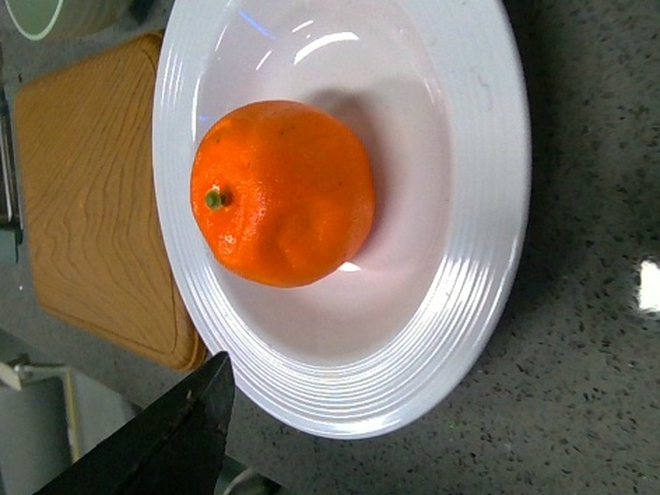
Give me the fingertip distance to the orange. Distance is 11.5cm.
